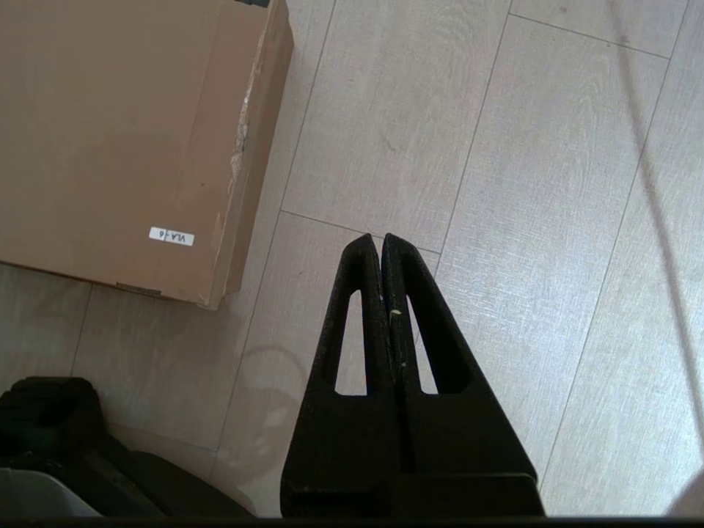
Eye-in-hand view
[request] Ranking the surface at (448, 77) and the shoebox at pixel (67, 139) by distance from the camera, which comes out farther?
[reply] The surface at (448, 77)
